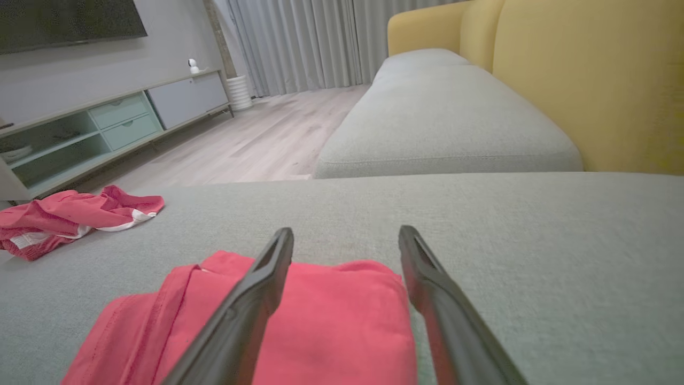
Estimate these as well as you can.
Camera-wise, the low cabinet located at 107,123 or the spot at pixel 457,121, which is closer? The nearer one is the spot at pixel 457,121.
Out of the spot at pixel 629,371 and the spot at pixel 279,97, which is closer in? Looks like the spot at pixel 629,371.
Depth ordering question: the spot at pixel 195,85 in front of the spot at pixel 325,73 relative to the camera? yes
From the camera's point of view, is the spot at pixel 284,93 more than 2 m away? yes
